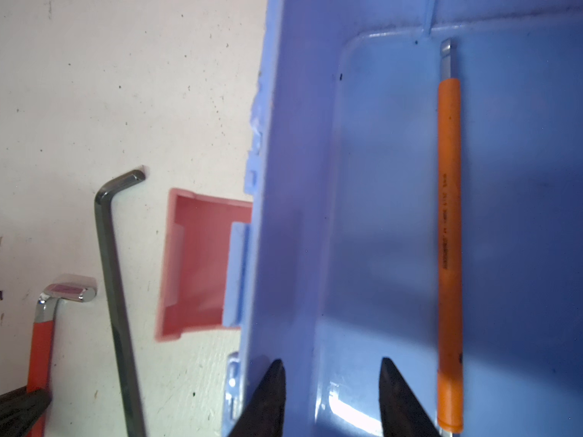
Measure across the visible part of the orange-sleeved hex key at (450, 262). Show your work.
Physical span ≈ 18.3 cm
Edges: (450, 432), (451, 40)
Apparent span = √((451 − 450)² + (432 − 40)²) = 392 px
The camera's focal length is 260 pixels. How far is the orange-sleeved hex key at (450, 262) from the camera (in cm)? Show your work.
Distance = focal length × physical span / apparent span = 260 × 18.3 / 392 = 12.1 cm
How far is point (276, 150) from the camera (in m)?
0.09
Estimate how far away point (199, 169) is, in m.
0.18
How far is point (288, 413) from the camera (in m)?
0.12
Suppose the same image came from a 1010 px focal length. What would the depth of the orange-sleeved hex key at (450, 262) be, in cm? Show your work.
Distance = focal length × physical span / apparent span = 1010 × 18.3 / 392 = 47.2 cm
